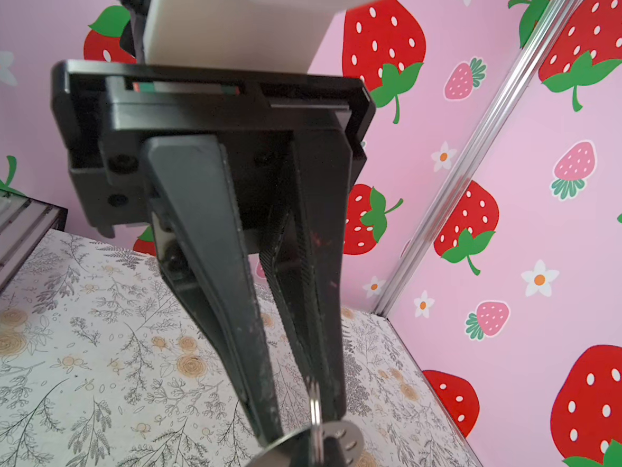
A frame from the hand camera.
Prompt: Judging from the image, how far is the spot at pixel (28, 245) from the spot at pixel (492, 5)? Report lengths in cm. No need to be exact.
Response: 90

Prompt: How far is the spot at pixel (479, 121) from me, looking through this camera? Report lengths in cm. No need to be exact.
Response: 80

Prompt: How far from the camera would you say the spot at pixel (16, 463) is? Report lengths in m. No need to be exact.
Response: 0.30

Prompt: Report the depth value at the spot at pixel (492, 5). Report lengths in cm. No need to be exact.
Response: 71

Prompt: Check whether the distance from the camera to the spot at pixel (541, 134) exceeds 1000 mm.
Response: no

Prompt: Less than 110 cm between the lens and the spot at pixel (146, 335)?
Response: yes

